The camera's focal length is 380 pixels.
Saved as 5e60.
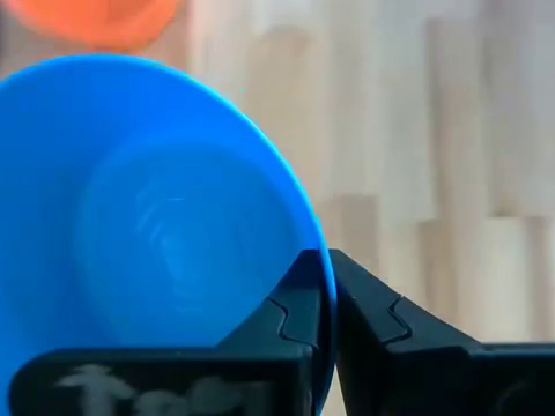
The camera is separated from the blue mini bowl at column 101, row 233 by 151 millimetres.
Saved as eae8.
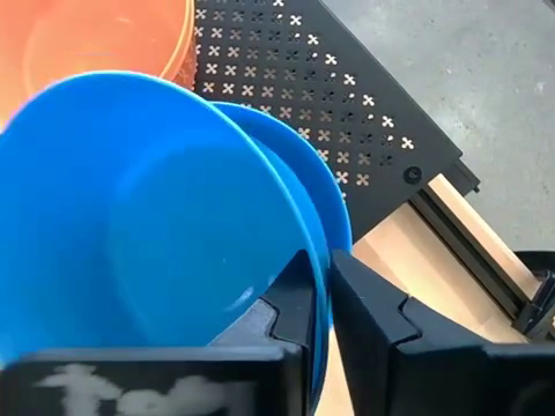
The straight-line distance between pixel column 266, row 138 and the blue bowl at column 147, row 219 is 58 millimetres.
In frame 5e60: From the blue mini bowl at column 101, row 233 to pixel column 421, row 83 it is 242 millimetres.
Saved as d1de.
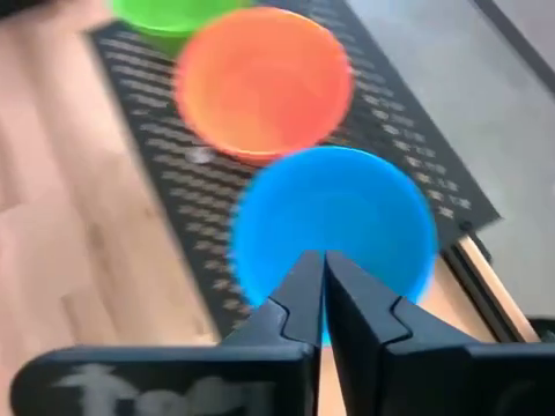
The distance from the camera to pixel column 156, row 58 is 335 millimetres.
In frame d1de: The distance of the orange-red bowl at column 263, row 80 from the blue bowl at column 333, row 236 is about 145 millimetres.
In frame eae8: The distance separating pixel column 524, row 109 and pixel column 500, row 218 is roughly 388 millimetres.
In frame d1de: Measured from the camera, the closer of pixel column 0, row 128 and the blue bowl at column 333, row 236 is the blue bowl at column 333, row 236.
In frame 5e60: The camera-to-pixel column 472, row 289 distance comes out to 270 millimetres.
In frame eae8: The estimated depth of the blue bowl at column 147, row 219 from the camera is 150 millimetres.
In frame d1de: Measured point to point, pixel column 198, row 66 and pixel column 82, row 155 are 278 millimetres apart.
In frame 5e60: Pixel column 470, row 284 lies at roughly 270 millimetres from the camera.
